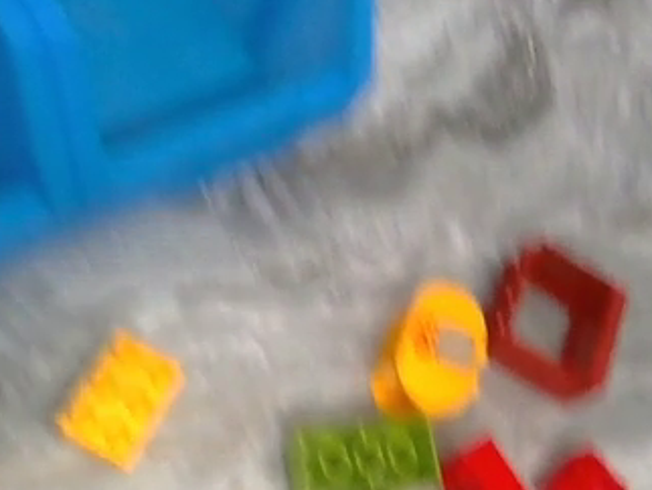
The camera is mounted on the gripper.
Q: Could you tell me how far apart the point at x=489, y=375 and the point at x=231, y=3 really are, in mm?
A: ~236 mm
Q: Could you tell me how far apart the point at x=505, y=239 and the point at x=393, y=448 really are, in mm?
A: ~154 mm
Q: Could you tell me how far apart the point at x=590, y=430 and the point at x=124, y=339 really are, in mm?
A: ~244 mm
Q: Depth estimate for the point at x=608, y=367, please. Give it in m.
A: ~0.391 m
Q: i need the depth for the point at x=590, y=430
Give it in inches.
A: ~16.1 in
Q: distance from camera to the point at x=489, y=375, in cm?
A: ~40.3 cm
